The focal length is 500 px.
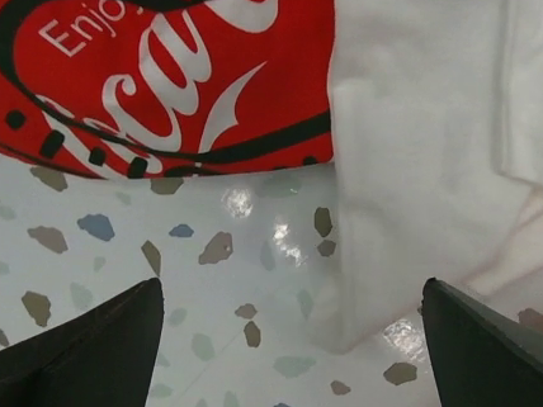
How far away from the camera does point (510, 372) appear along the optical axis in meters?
0.084

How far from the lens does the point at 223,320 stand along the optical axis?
24.4 centimetres

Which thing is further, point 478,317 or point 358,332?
point 358,332

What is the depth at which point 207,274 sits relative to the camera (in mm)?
241

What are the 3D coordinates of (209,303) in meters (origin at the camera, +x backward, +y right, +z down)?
(-0.244, -0.030, 0.049)

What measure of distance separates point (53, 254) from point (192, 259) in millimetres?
70

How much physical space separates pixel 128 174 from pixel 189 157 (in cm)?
3.7

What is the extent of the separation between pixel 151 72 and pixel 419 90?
94 mm

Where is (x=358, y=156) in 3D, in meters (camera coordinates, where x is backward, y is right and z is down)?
(-0.187, 0.033, -0.017)

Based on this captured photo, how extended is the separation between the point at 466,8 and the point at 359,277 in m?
0.106

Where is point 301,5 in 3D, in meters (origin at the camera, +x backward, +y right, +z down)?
(-0.180, 0.011, -0.070)

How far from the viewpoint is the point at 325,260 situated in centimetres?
23.2

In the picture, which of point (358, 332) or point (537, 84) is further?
point (358, 332)

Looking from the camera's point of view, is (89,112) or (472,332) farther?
(89,112)

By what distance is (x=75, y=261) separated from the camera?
0.250m

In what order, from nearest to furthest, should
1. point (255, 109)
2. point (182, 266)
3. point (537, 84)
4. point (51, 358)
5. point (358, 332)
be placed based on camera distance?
point (51, 358)
point (537, 84)
point (255, 109)
point (358, 332)
point (182, 266)

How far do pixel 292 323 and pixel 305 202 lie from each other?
60 millimetres

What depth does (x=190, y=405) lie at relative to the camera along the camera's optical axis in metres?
0.256

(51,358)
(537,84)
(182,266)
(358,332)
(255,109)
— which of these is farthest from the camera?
(182,266)

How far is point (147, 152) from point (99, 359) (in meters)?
0.115

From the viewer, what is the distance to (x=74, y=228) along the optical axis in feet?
0.808

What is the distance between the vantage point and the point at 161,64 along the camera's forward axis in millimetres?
174

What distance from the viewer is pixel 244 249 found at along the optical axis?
0.775ft
